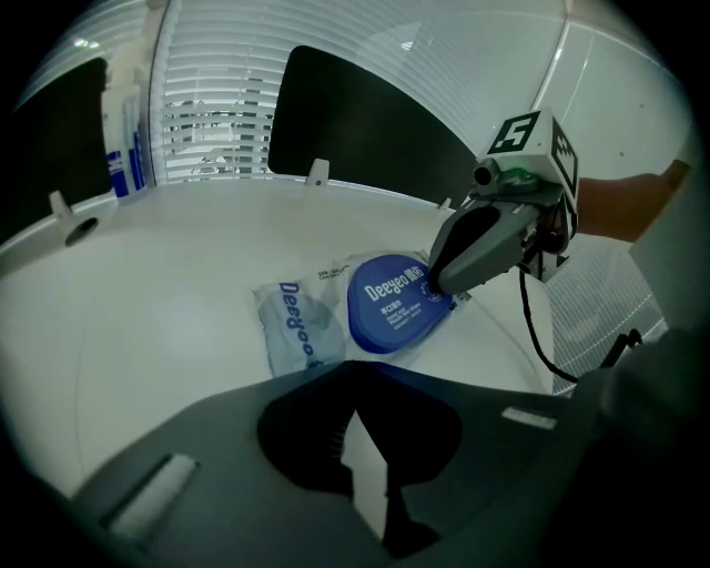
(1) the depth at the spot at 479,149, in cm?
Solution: 46 centimetres
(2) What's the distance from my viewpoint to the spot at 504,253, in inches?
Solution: 4 inches
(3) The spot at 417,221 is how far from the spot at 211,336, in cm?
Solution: 43 centimetres
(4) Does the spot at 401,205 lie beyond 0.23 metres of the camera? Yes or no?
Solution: yes
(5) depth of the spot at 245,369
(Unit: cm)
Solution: 9 centimetres
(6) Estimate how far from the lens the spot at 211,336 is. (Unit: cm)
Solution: 9 centimetres
